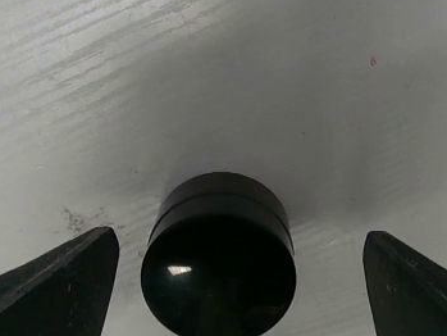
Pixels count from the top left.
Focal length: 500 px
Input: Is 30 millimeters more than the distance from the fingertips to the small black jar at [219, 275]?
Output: Yes.
